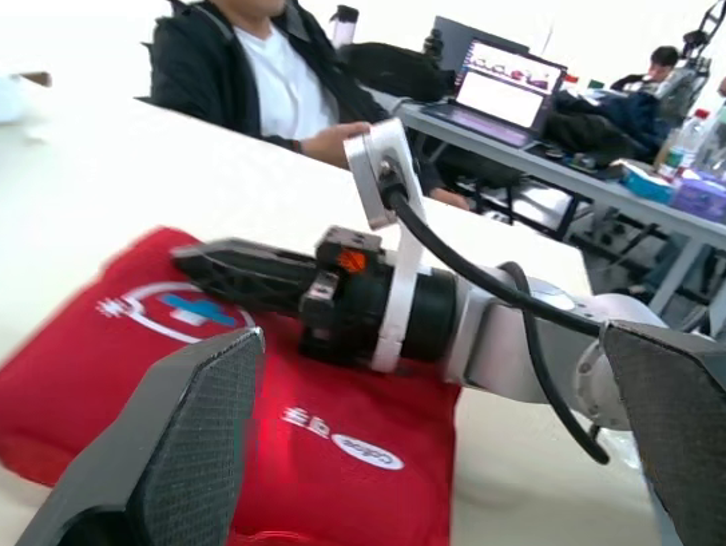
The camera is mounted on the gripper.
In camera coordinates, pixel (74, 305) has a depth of 0.234 meters.
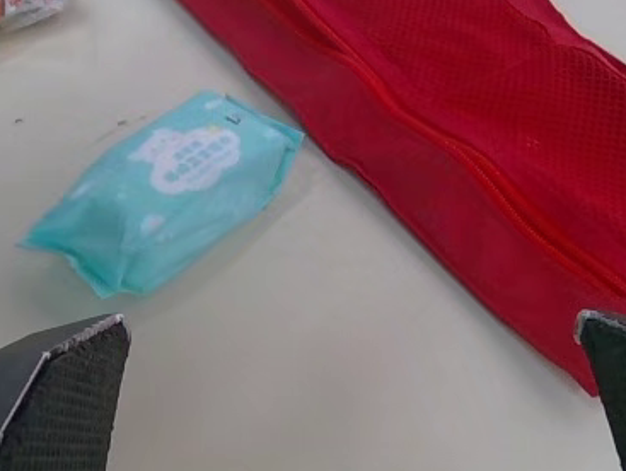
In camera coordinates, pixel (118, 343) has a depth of 0.096 meters.
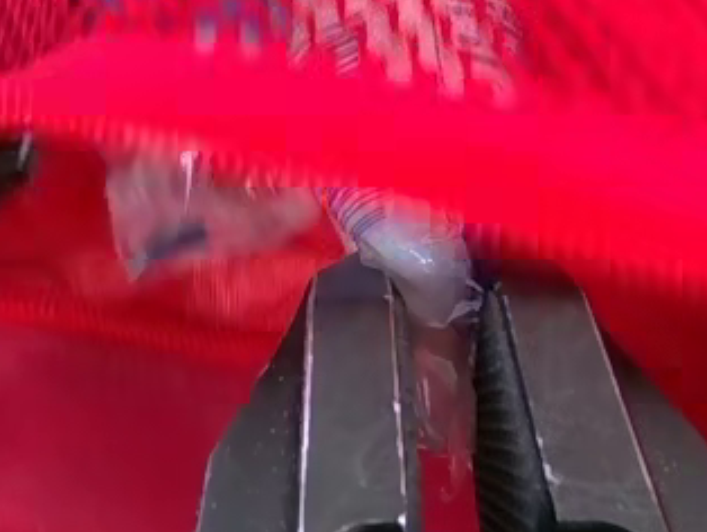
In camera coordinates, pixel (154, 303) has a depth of 0.120 meters.
